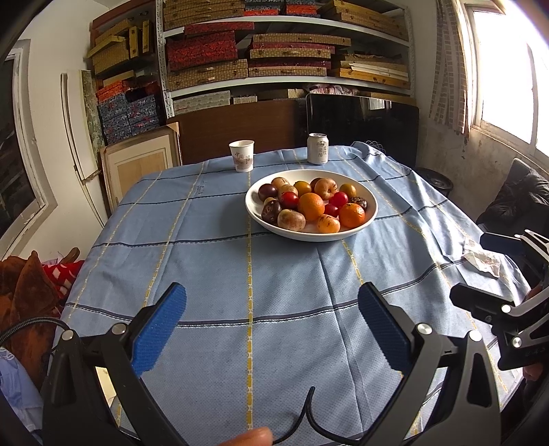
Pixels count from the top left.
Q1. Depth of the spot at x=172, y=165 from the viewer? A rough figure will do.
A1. 1.26 m

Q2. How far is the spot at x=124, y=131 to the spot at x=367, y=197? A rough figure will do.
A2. 1.66 m

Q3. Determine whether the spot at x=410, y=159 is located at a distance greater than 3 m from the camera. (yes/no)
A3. no

